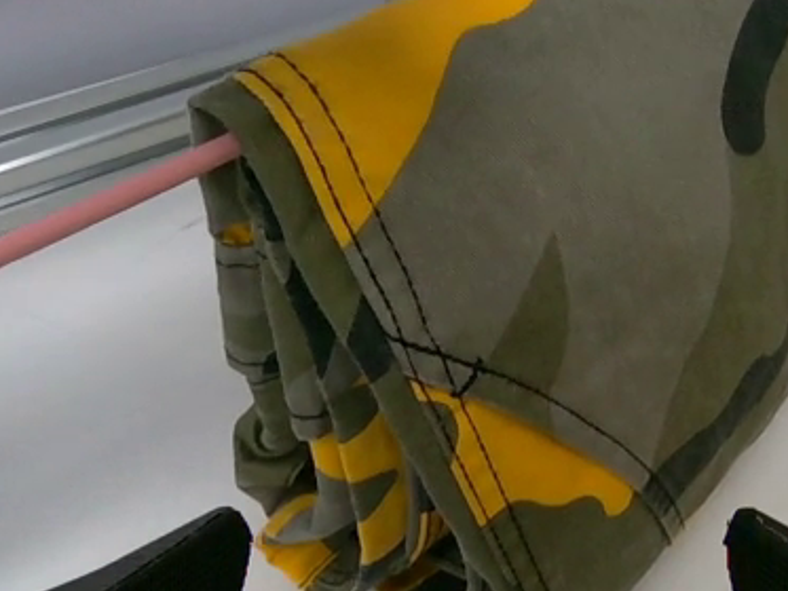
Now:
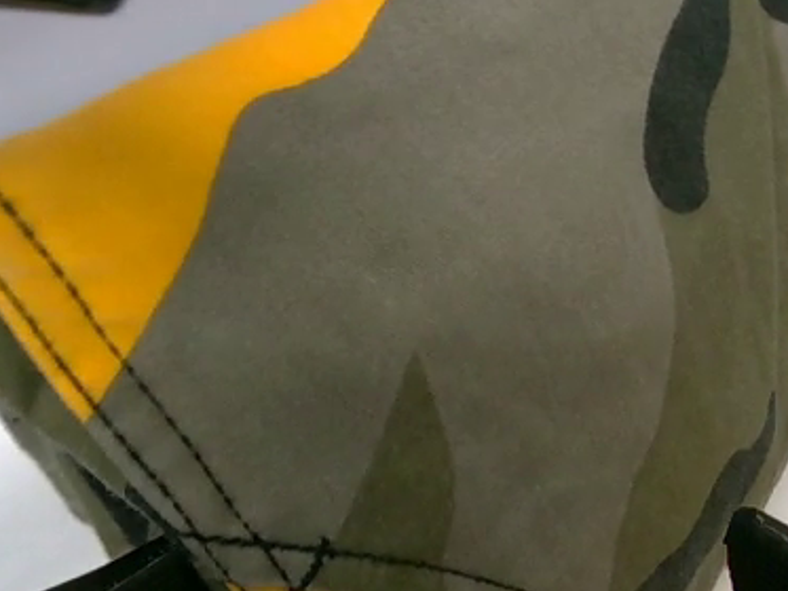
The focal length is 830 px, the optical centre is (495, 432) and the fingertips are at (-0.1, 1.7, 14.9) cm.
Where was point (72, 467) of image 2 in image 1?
[288, 298]
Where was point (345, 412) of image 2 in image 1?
[505, 268]
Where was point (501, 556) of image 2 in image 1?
[589, 398]
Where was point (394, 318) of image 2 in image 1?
[543, 204]
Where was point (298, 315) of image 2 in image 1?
[483, 192]
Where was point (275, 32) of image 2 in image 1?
out of view
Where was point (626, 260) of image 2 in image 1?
[700, 186]
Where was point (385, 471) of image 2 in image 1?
[525, 316]
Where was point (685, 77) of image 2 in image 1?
[756, 46]
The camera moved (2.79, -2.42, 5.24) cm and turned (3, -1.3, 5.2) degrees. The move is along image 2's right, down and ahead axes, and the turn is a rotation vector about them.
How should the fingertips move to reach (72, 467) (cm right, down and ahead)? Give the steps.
Same point in image 1: (288, 298)
Lens distortion: small
Corrected for the turn = (288, 298) rotated by (-3, 1.3, -5.2) degrees = (300, 361)
Shift in x = 300 - 72 = 228 px
Pixels from centre = 300 - 495 = -195 px
Depth = (focal length * move right - pixels from centre * move ahead) / shift = (830 * 2.79 - (-195) * 5.24) / 228 = (2315.7 - (-1021.8)) / 228 = 3337.5 / 228 = 14.6 cm
Right of the camera = (x - centre x) * depth / focal length = (72 - 495) * 14.6 / 830 = -7.4 cm
Down from the camera = (y - centre y) * depth / focal length = (467 - 432) * 14.6 / 830 = 0.6 cm
From the fingertips = (right, down, depth) - fingertips = (-7.4, 0.6, 14.6) - (-0.1, 1.7, 14.9) = (-7.3, -1.1, -0.3) cm
Between the fingers? no
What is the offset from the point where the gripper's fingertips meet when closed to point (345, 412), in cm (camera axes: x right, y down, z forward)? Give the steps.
Same point in image 1: (505, 268)
Lens distortion: small
Corrected for the turn = (505, 268) rotated by (-3, 1.3, -5.2) degrees = (511, 312)
Shift in x = 511 - 345 = 166 px
Pixels from centre = 511 - 495 = 16 px
Depth = (focal length * move right - pixels from centre * move ahead) / shift = (830 * 2.79 - 16 * 5.24) / 166 = (2315.7 - 83.84) / 166 = 2231.86 / 166 = 13.4 cm
Right of the camera = (x - centre x) * depth / focal length = (345 - 495) * 13.4 / 830 = -2.4 cm
Down from the camera = (y - centre y) * depth / focal length = (412 - 432) * 13.4 / 830 = -0.3 cm
From the fingertips = (right, down, depth) - fingertips = (-2.4, -0.3, 13.4) - (-0.1, 1.7, 14.9) = (-2.3, -2.0, -1.5) cm
Between the fingers? no
